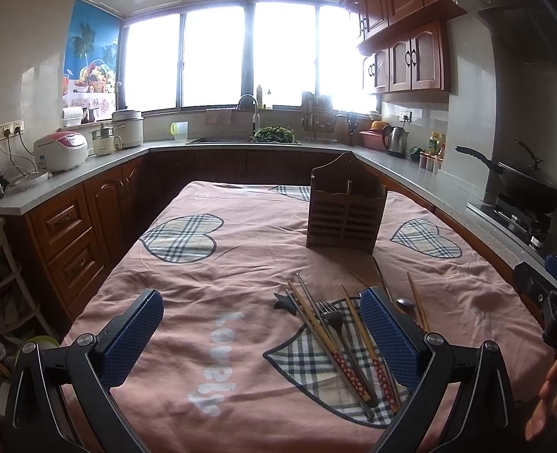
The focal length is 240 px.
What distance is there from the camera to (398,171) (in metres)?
1.016

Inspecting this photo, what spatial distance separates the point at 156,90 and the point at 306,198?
215.0 cm

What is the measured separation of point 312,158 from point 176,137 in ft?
3.612

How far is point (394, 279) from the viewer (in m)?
0.380

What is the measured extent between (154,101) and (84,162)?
1.258 metres

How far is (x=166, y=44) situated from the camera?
1.672 meters

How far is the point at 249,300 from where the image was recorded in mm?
322

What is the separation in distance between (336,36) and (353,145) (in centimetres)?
118.8

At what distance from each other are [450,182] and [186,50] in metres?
2.436

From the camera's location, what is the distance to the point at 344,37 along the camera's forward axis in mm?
1745

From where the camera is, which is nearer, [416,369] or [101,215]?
[416,369]

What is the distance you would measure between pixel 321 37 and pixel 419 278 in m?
2.381

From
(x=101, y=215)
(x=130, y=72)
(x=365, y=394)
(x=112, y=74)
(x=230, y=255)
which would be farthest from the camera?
(x=130, y=72)

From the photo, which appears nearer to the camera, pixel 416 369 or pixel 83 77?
pixel 416 369

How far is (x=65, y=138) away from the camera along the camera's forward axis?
79.1 cm

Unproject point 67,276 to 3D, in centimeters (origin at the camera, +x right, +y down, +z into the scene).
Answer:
(-91.4, 23.1, 71.8)

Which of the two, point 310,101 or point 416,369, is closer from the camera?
point 416,369

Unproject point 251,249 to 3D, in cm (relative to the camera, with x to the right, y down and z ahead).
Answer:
(-5.1, 4.3, 44.5)

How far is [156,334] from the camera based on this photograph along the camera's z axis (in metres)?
0.247

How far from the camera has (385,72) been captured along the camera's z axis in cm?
135.8

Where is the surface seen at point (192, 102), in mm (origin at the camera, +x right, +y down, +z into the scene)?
(-822, -1210, 1989)

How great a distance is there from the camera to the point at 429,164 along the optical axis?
1.162 m

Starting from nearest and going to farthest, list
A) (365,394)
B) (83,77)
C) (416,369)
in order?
1. (416,369)
2. (365,394)
3. (83,77)
